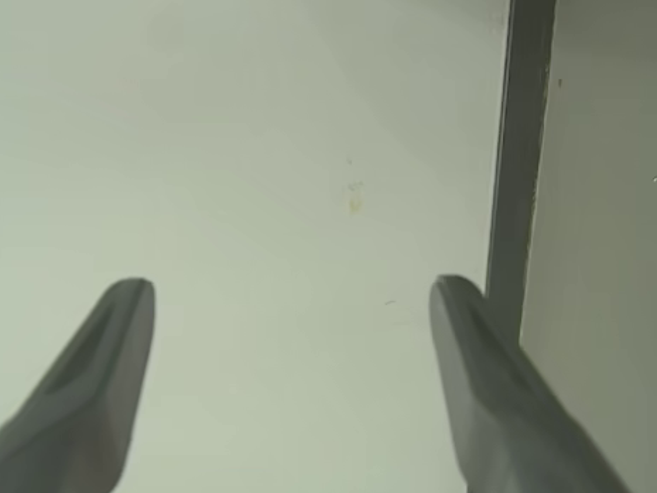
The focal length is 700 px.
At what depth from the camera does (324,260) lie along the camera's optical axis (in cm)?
73.5

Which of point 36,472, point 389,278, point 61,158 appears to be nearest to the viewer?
point 36,472

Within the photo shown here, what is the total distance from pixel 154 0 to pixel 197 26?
1.57 inches

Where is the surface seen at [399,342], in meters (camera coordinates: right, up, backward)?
(0.083, -0.113, -0.813)

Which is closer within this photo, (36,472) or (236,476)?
(36,472)

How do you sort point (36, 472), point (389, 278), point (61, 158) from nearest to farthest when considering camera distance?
point (36, 472)
point (61, 158)
point (389, 278)

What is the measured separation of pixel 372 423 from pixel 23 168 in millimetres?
498

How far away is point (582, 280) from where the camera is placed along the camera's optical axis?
2.399 feet

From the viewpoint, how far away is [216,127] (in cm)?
63.9

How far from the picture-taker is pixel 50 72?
575 millimetres

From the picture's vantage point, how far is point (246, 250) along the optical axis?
701mm

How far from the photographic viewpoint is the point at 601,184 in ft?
2.244

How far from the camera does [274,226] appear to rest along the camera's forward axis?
700 millimetres

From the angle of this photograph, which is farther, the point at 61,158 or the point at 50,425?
the point at 61,158

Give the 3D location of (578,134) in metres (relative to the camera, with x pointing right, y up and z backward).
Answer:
(0.253, 0.113, -0.706)

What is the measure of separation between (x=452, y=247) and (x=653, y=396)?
0.841 ft

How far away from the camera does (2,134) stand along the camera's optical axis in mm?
582

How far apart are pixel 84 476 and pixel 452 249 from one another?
0.721 metres

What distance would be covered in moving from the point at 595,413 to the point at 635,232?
21.6 cm

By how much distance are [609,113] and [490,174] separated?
5.58 inches

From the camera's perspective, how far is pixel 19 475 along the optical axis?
0.073 meters

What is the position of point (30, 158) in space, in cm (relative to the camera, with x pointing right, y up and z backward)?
(-25.8, 7.6, -59.7)
